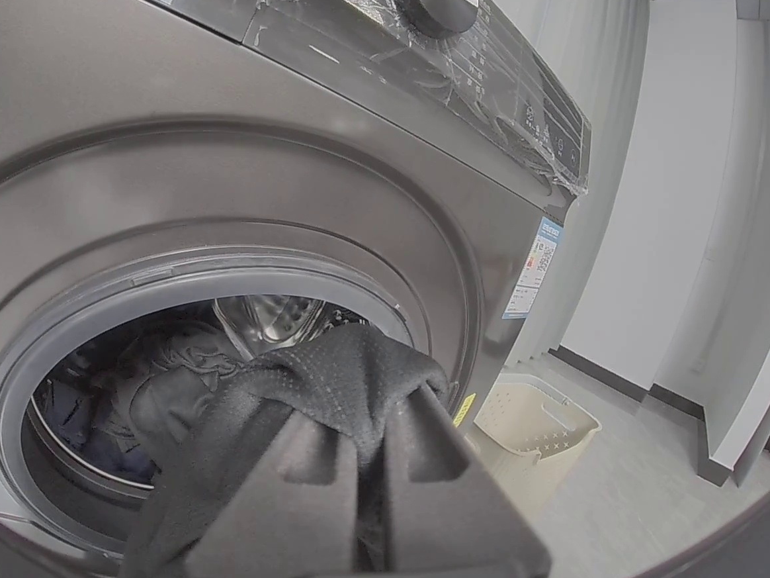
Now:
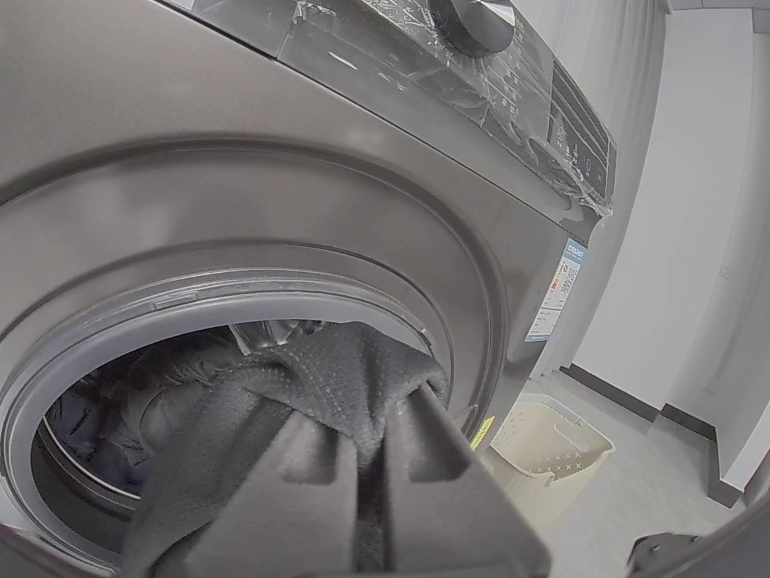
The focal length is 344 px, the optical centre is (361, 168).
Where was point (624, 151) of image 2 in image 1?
[606, 135]
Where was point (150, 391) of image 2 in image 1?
[138, 378]
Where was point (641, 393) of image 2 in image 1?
[628, 374]
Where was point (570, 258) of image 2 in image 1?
[545, 236]
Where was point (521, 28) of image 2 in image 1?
[487, 9]
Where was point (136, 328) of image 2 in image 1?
[117, 305]
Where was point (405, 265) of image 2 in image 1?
[377, 242]
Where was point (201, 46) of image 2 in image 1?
[171, 34]
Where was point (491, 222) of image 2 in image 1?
[461, 199]
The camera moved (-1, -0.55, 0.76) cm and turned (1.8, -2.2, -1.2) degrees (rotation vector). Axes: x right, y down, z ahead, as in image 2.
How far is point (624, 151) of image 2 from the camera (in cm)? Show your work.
Same point in image 1: (606, 135)
Lens distortion: too large to triangulate
Depth ≈ 169.7 cm
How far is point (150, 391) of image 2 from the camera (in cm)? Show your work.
Same point in image 1: (138, 378)
Lens distortion: too large to triangulate
Depth ≈ 30.4 cm
